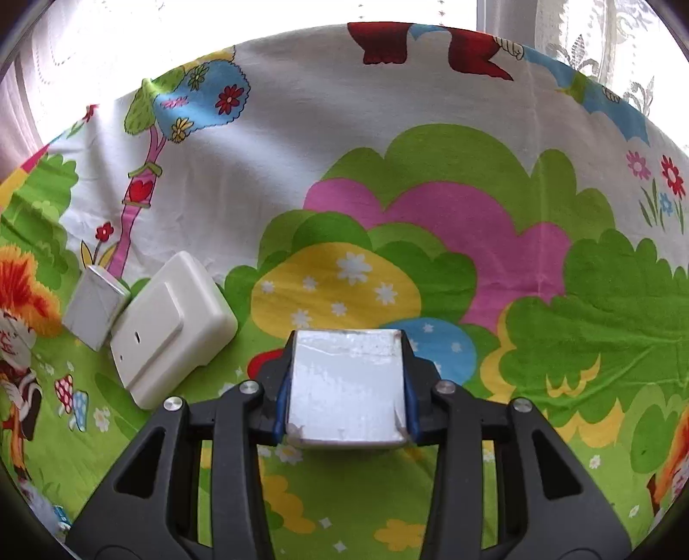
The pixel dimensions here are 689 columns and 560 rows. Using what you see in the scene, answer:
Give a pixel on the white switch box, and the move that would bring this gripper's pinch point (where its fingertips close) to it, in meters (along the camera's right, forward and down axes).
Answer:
(172, 328), offset (-0.091, -0.018, -0.006)

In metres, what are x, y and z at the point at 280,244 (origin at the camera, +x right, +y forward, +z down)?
(-0.038, 0.143, -0.013)

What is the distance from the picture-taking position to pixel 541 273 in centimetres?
11.2

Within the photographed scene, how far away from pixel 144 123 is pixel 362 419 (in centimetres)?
29.7

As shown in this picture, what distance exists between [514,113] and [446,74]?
49 millimetres

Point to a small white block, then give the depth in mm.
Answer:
(347, 386), 84 mm

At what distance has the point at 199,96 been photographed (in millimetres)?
162

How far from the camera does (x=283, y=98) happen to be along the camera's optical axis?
153 mm

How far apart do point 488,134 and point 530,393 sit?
140mm

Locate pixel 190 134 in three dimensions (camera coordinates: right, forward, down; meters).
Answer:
(-0.121, 0.158, -0.103)

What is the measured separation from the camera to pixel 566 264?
0.109m

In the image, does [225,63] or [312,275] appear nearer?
[312,275]

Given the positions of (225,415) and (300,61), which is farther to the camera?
(300,61)

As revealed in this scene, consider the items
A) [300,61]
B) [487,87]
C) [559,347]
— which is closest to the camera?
[559,347]

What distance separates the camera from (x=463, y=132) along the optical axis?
12.9cm

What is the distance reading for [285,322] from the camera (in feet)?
0.417

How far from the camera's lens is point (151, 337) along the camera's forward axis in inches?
4.45

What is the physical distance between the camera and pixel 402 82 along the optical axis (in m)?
0.134

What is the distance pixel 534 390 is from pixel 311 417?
0.099 m
